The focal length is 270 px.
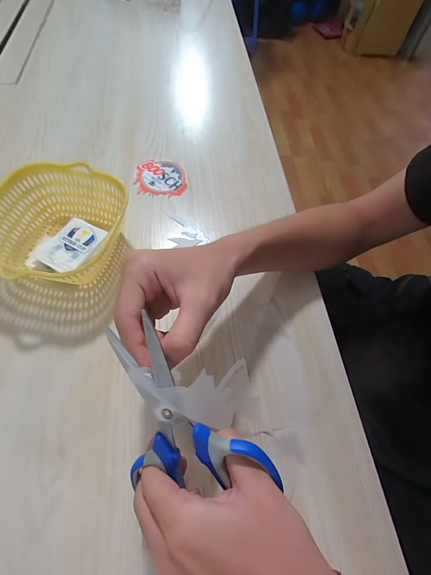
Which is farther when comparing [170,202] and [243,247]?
[170,202]

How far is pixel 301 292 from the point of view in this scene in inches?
14.85

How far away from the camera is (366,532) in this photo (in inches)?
10.38

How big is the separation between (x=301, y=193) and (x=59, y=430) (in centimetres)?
180.4

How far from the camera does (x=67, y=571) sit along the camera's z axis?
237 mm

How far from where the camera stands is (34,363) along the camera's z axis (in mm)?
320

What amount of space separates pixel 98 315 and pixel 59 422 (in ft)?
0.408

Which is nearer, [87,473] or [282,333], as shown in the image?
[87,473]

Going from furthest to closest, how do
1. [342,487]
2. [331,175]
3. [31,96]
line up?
[331,175], [31,96], [342,487]

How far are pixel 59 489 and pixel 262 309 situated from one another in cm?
29.0

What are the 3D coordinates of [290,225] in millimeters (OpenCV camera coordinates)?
(86, -71, 313)

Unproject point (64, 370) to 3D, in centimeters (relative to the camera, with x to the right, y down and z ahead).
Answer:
(-17.6, 9.6, 31.8)

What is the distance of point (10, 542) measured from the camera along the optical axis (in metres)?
0.245

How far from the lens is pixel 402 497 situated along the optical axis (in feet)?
1.366

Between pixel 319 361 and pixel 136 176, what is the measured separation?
1.357ft

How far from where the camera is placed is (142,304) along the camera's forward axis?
0.202 meters

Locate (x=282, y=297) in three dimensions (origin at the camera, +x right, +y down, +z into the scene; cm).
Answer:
(9.2, 1.4, 37.2)

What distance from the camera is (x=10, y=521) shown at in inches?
9.93

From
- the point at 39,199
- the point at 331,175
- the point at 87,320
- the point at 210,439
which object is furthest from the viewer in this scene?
the point at 331,175

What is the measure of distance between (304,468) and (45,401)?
28.8 cm

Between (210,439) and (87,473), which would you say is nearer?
(210,439)

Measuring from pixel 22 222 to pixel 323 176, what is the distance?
1.761 metres

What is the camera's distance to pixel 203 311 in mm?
201
